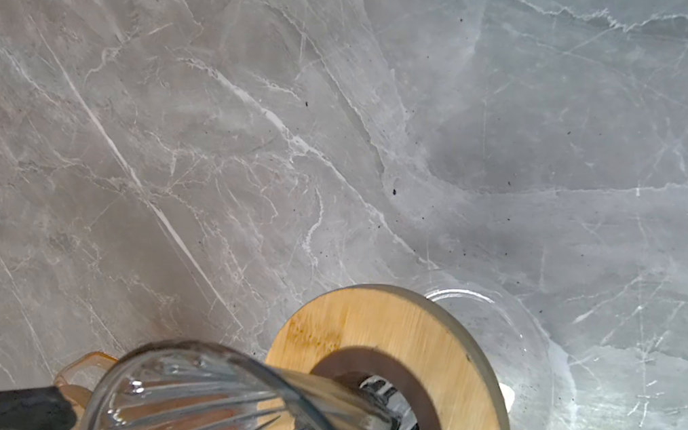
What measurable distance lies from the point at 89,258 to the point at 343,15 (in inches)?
12.42

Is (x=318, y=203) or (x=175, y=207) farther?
(x=175, y=207)

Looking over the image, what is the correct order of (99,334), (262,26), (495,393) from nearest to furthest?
(495,393), (262,26), (99,334)

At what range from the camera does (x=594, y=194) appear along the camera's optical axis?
225 millimetres

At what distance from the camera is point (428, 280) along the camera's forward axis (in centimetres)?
27.6

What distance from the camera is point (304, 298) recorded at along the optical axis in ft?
1.074

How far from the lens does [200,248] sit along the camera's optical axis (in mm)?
382

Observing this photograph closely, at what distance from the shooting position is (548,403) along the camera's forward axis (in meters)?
0.235

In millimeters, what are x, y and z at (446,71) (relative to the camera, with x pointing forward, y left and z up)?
(272, -63, 80)

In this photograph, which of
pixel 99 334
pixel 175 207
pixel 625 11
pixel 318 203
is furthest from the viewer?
pixel 99 334

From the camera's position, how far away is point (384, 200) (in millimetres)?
294

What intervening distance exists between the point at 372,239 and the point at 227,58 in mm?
176

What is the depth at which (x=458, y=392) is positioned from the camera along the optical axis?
14.1cm

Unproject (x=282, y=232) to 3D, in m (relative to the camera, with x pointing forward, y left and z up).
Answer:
(0.338, 0.041, -0.012)

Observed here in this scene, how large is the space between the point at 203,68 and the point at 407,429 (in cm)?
31.4

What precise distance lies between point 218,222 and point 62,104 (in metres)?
0.219

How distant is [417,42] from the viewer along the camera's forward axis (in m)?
0.283

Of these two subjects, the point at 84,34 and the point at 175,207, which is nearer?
the point at 175,207

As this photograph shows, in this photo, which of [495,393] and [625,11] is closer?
[495,393]

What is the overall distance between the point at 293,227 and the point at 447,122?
0.426ft

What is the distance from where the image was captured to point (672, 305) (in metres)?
0.203

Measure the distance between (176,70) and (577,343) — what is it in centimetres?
35.2

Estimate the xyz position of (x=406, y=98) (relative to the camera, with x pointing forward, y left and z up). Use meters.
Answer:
(0.287, -0.040, 0.068)
